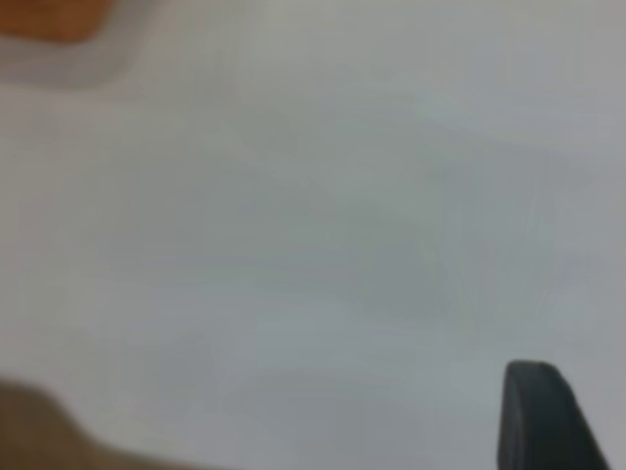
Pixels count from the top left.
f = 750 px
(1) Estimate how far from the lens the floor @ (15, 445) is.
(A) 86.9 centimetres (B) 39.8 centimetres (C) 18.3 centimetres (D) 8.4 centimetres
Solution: (B) 39.8 centimetres
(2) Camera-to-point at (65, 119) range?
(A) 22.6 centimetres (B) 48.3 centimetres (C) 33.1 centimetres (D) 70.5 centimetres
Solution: (B) 48.3 centimetres
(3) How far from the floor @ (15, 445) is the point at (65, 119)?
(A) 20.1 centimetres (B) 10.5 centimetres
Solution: (A) 20.1 centimetres
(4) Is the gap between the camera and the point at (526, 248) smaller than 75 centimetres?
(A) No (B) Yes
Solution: (B) Yes
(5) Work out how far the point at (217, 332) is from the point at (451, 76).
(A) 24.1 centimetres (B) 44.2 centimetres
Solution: (A) 24.1 centimetres
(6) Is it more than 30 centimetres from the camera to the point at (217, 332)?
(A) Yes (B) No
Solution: (A) Yes
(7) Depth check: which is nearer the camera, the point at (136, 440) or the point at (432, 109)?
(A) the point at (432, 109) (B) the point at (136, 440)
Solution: (B) the point at (136, 440)
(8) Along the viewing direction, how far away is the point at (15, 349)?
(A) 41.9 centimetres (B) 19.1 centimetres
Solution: (A) 41.9 centimetres
